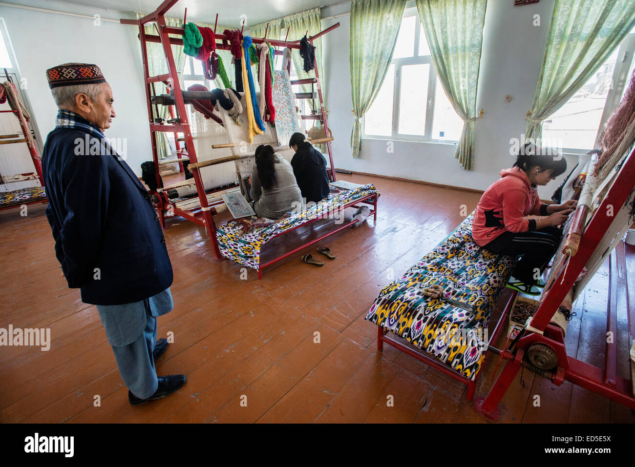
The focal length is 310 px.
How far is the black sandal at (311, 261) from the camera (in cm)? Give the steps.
Edges: (301, 257), (324, 263)
Real size ≈ 21.9 cm
Size in pixels = √((324 - 301)² + (263 - 257)²) = 24 px
Distance from the camera = focal length · real size / size in pixels = 310 · 21.9 / 24 = 282.9 cm
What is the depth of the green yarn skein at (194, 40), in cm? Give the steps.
Edges: (192, 22), (192, 56)
Real size ≈ 28.5 cm
Size in pixels = 56 - 22 = 34 px
Distance from the camera = focal length · real size / size in pixels = 310 · 28.5 / 34 = 259.9 cm
